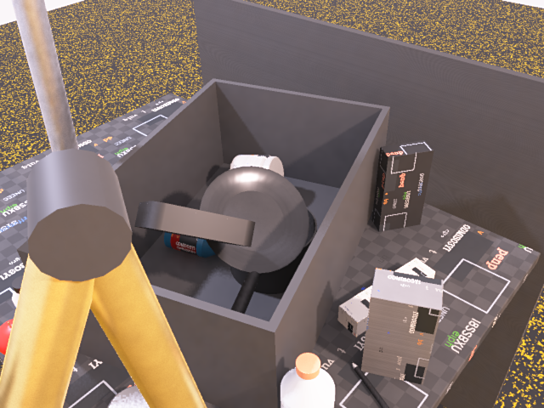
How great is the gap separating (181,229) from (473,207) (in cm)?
80.3

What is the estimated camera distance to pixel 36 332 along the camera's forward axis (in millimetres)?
355

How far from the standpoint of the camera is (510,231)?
122.3 cm

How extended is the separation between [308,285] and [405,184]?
39.3cm

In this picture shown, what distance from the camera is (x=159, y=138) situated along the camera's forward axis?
3.345ft

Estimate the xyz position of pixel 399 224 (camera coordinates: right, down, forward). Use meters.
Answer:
(0.264, 0.043, 1.099)

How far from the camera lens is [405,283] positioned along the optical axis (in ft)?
2.457

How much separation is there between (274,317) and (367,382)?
10.05 inches

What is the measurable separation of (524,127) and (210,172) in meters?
0.687

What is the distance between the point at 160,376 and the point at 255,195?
1.703 feet

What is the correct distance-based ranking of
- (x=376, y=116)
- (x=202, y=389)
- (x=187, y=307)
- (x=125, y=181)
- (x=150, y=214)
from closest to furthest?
(x=187, y=307)
(x=150, y=214)
(x=202, y=389)
(x=125, y=181)
(x=376, y=116)

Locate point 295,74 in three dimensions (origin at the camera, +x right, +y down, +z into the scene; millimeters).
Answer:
(63, -351, 1438)

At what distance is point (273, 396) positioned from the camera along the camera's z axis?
719 mm

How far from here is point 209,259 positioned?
1.044m

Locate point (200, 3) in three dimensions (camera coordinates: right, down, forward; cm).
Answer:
(-21.0, -58.6, 155.7)

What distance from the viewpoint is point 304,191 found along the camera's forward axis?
1.210 meters

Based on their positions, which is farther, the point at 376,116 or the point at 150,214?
the point at 376,116

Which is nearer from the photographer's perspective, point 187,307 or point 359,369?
point 187,307

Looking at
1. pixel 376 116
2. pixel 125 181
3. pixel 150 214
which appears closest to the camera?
pixel 150 214

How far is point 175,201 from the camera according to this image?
1.132m

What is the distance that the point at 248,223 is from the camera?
769mm

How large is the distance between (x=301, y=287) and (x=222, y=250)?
210mm
